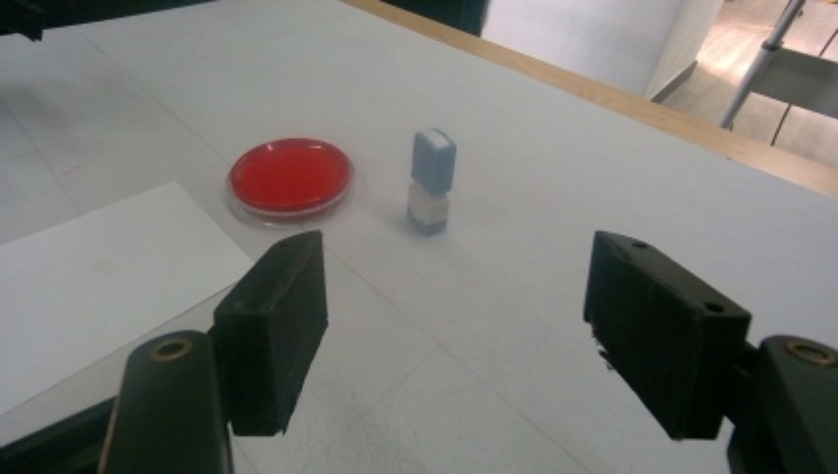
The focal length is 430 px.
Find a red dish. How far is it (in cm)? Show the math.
Location: (291, 176)
Edge pixels: (228, 178), (350, 178)
Apparent span = 350 - 228 = 122 px
Actual span ≈ 7.6 cm
Distance = focal length · actual span / apparent span = 430 · 7.6 / 122 = 26.8 cm
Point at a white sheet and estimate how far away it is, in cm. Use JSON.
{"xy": [87, 277], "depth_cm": 22.4}
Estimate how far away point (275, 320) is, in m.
0.070
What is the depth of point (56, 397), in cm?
17.8
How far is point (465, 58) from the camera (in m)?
0.461
